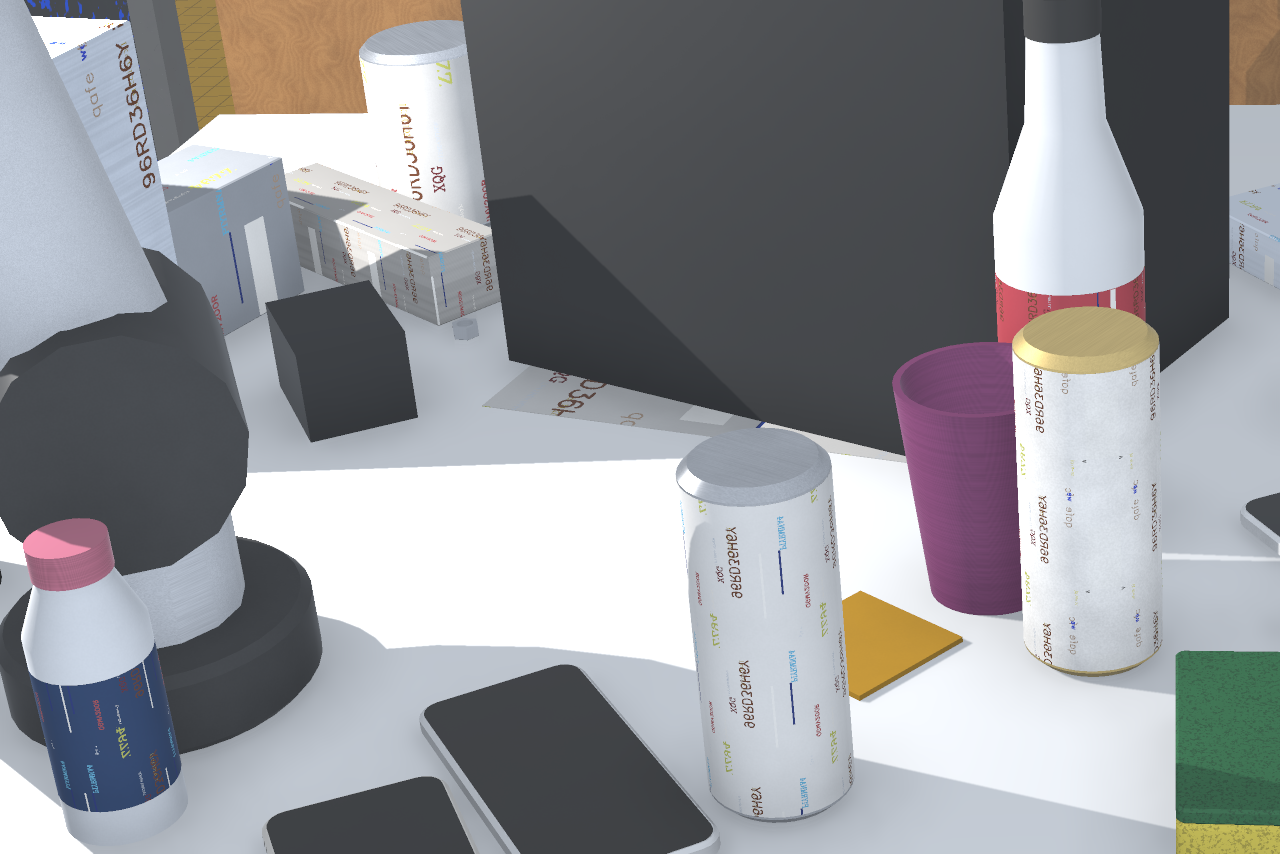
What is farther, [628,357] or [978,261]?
[628,357]

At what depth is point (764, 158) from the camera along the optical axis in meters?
1.11

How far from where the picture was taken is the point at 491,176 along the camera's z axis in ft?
4.02

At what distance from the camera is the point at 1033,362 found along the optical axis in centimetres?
90.0

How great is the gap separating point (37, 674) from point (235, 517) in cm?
26.1

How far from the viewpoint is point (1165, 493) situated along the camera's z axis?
1.07m

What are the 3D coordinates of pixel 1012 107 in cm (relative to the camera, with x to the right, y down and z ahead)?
(15.3, -13.1, 102.4)

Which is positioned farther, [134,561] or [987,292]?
[987,292]

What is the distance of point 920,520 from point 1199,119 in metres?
0.28

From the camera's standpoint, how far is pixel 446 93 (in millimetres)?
1402

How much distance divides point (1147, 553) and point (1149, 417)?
0.182 ft

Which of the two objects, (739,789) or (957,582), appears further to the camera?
(957,582)

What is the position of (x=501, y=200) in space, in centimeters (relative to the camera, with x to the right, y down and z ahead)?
(-6.8, -11.2, 122.9)

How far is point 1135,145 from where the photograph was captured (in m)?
1.12

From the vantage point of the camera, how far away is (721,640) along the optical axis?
2.799 feet

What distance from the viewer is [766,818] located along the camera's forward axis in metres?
0.88

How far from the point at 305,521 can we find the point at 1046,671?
0.36m
